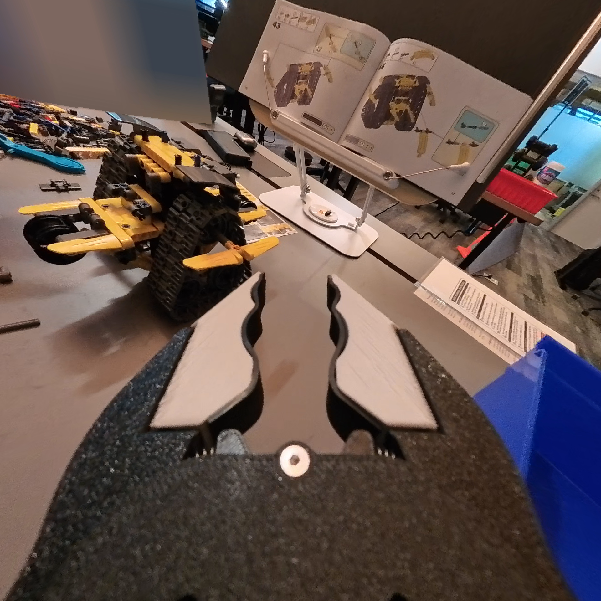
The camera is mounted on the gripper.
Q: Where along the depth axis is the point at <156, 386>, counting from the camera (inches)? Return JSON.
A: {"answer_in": 2.8}
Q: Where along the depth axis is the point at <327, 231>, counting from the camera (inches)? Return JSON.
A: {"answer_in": 18.6}
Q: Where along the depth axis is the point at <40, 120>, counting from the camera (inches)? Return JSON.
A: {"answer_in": 15.8}
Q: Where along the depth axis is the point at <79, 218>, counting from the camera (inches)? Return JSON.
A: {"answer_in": 7.8}
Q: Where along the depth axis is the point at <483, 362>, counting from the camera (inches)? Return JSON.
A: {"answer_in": 14.0}
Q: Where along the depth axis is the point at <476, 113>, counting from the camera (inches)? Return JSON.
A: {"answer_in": 11.7}
